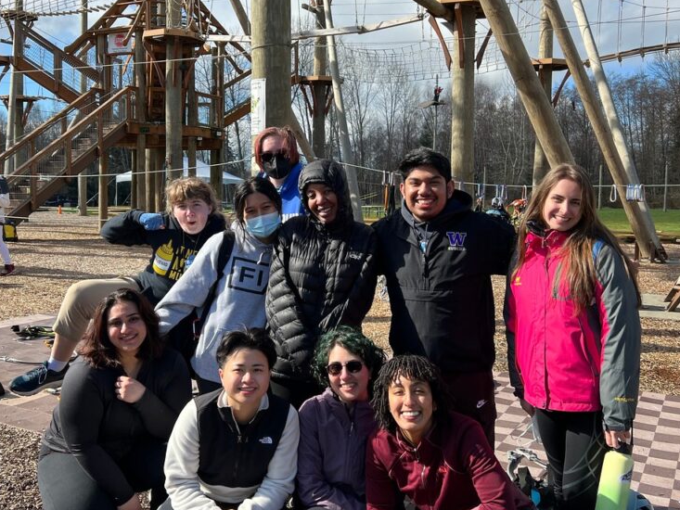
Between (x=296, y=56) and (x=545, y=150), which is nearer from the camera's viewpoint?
(x=545, y=150)

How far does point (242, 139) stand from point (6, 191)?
2068 cm

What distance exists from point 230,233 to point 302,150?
3.49 metres

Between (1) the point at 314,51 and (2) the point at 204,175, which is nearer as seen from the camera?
(1) the point at 314,51

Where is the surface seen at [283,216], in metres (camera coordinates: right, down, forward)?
(-0.28, -0.19, 3.33)

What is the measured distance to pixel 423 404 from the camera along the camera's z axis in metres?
2.42

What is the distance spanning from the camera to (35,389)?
4823 mm

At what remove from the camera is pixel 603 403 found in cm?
248

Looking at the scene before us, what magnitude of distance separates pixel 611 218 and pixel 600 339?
38.7m

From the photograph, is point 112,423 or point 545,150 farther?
point 545,150

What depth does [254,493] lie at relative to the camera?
2.66m

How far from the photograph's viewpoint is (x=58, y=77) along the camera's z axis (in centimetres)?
2065

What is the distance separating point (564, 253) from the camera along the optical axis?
2.57 m

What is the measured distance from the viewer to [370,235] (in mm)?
2774

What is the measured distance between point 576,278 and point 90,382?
6.44 ft

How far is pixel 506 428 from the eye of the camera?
4.51 m

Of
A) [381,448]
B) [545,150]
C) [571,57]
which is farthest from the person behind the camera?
[571,57]

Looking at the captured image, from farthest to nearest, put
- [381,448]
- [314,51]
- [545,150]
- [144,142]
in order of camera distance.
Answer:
[144,142]
[314,51]
[545,150]
[381,448]

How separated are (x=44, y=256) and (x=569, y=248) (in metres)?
12.6

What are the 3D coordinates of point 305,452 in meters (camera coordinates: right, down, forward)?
(-0.14, 0.78, 2.68)

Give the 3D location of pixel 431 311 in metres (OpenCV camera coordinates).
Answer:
(0.36, 0.22, 2.65)

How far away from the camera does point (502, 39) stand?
5.99m

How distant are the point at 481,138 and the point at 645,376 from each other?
50.2 metres
